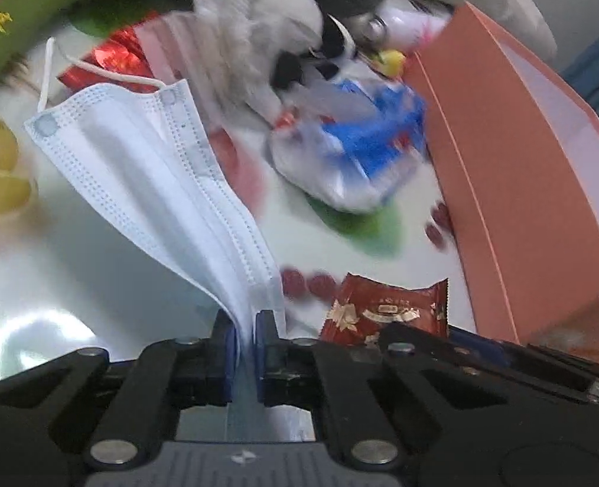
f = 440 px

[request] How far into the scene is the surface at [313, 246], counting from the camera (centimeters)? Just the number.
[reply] 27.1
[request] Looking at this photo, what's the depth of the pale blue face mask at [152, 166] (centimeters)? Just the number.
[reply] 14.3
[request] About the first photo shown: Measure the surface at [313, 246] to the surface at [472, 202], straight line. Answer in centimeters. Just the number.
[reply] 16.4
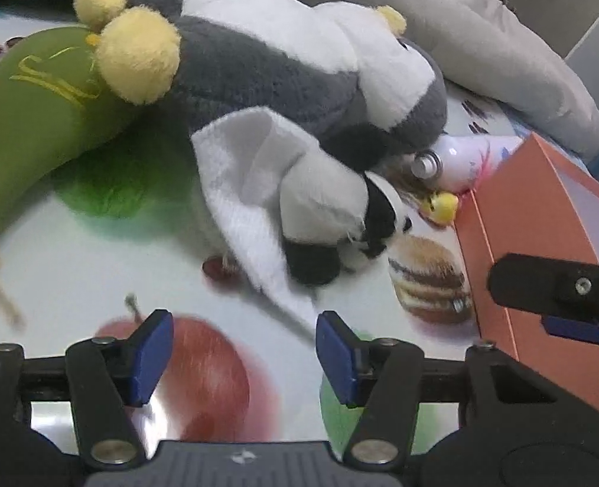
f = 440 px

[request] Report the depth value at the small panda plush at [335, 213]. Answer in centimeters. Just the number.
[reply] 24.5
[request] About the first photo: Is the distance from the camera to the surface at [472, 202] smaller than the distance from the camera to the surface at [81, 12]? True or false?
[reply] False.
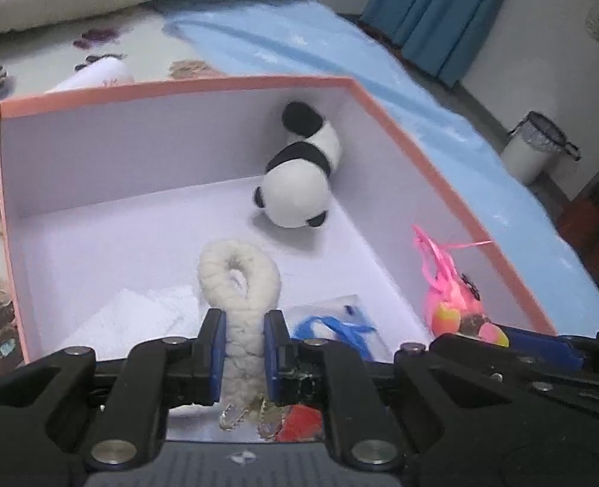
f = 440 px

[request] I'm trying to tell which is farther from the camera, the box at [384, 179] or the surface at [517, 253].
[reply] surface at [517, 253]
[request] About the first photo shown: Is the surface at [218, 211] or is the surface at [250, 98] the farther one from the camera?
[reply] surface at [250, 98]
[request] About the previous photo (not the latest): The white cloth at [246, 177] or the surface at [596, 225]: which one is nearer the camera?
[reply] white cloth at [246, 177]
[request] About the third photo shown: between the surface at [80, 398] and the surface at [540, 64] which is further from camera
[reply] surface at [540, 64]
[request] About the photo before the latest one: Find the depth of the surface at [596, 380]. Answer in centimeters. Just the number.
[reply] 23.0
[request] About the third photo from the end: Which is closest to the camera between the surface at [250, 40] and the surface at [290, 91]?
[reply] surface at [250, 40]
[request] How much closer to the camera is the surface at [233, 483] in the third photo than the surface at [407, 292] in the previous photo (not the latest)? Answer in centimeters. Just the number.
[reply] 27.7
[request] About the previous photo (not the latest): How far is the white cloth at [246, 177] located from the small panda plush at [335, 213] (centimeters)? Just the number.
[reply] 5.3
